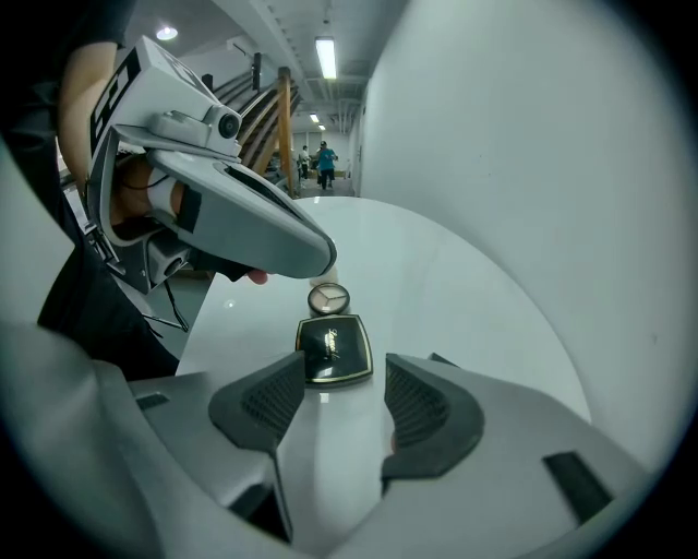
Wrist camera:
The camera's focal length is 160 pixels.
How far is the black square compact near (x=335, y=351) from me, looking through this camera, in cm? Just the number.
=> 14.1
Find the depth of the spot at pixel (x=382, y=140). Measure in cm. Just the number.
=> 128.1
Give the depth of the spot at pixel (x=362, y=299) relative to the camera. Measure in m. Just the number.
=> 0.219
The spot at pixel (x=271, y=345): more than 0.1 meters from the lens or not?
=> yes
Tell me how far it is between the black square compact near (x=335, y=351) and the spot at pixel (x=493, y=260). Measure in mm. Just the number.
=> 414
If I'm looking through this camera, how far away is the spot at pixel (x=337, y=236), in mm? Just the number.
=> 358
